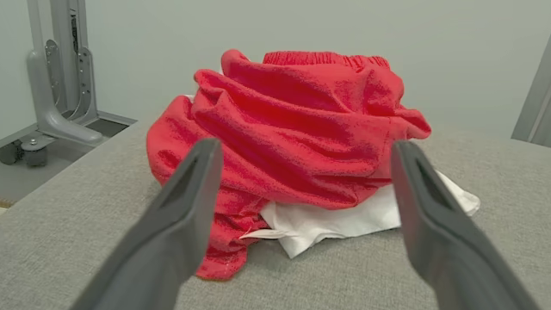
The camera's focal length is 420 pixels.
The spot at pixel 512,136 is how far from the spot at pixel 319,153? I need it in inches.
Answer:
26.7
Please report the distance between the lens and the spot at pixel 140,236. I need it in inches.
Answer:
3.0
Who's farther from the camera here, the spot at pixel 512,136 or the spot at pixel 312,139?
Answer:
spot at pixel 512,136
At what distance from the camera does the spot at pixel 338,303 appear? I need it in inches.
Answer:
10.5
